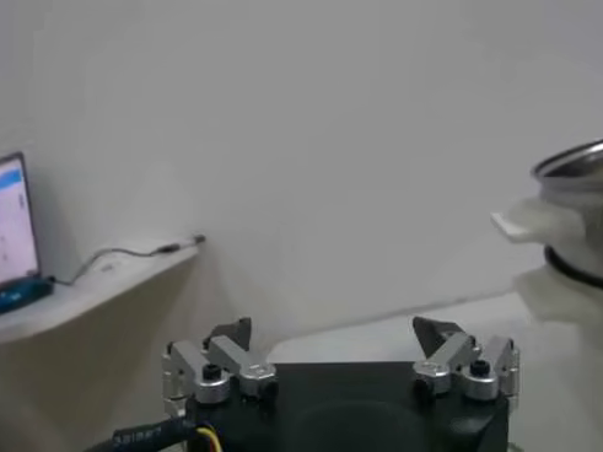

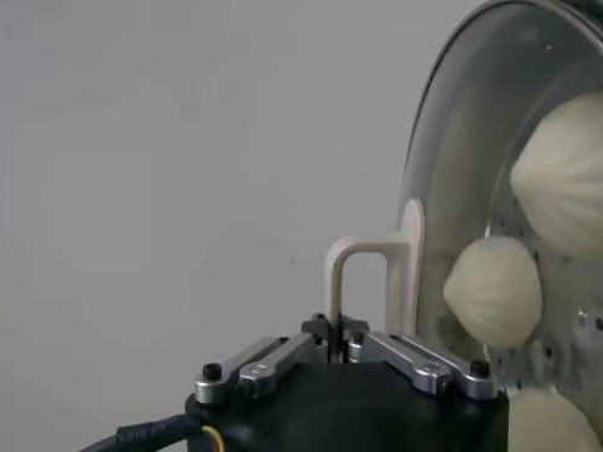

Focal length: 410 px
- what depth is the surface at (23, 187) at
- 55.5 cm
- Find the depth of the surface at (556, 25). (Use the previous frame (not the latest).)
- 57.3 cm
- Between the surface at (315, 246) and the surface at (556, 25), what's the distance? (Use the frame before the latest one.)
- 49.0 cm
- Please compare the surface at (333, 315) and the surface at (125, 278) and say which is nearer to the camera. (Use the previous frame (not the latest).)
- the surface at (125, 278)
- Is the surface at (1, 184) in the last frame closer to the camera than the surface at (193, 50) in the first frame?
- yes
